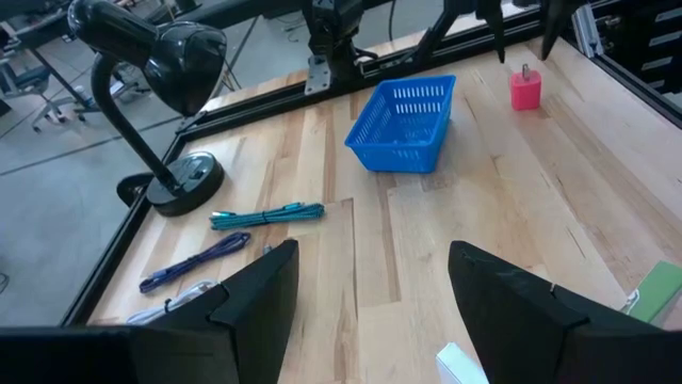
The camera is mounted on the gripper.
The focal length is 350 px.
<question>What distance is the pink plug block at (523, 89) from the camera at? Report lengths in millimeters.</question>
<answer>437 millimeters.</answer>
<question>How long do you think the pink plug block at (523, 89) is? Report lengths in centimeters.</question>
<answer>5.7 centimeters.</answer>
